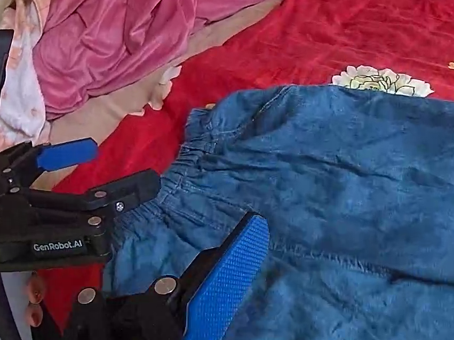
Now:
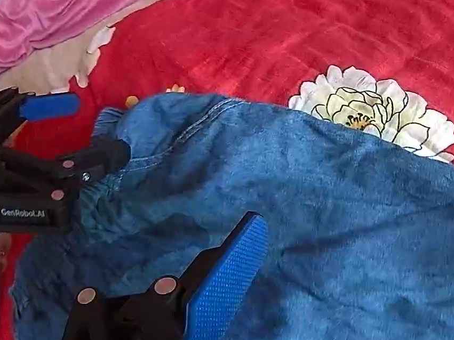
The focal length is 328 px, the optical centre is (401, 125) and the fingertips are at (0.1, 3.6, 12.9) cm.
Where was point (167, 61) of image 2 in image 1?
[235, 79]
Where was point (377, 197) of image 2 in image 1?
[387, 121]
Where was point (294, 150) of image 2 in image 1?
[337, 104]
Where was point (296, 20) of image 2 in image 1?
[317, 48]
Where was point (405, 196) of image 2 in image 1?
[404, 117]
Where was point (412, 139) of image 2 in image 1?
[404, 93]
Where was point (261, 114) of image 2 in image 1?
[314, 88]
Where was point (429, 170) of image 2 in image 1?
[416, 100]
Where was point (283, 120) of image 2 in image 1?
[327, 90]
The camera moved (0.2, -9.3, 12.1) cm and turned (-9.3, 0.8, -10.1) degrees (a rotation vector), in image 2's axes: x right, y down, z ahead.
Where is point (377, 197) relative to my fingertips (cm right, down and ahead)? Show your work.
Same point in image 1: (387, 121)
Lens distortion: small
With the camera's turn undone = (387, 121) rotated by (9.3, -0.8, 10.1) degrees = (388, 65)
Disparity in y = 65 − 197 = -132 px
Pixels from centre = 65 − 125 = -60 px
Depth = (focal length × move down − pixels from centre × move ahead) / disparity = (328 × (-9.3) − (-60) × 12.1) / (-132) = (-3050.4 − (-726)) / (-132) = -2324.4 / (-132) = 17.6 cm
Right of the camera = (x − centre x) × depth / focal length = (377 − 401) × 17.6 / 328 = -1.3 cm
Down from the camera = (y − centre y) × depth / focal length = (197 − 125) × 17.6 / 328 = 3.9 cm
From the fingertips = (right, down, depth) − fingertips = (-1.3, 3.9, 17.6) − (0.1, 3.6, 12.9) = (-1.4, 0.3, 4.7) cm
Is that point where the fingertips would close? no
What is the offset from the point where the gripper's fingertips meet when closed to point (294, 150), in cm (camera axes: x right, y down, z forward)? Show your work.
Same point in image 1: (337, 104)
Lens distortion: small
With the camera's turn undone = (337, 104) rotated by (9.3, -0.8, 10.1) degrees = (340, 38)
Disparity in y = 38 − 150 = -112 px
Pixels from centre = 38 − 125 = -87 px
Depth = (focal length × move down − pixels from centre × move ahead) / disparity = (328 × (-9.3) − (-87) × 12.1) / (-112) = (-3050.4 − (-1052.7)) / (-112) = -1997.7 / (-112) = 17.8 cm
Right of the camera ≈ -6.1 cm
Down from the camera ≈ 1.4 cm
From the fingertips = (right, down, depth) − fingertips = (-6.1, 1.4, 17.8) − (0.1, 3.6, 12.9) = (-6.2, -2.2, 4.9) cm
Is that point where the fingertips would close? no
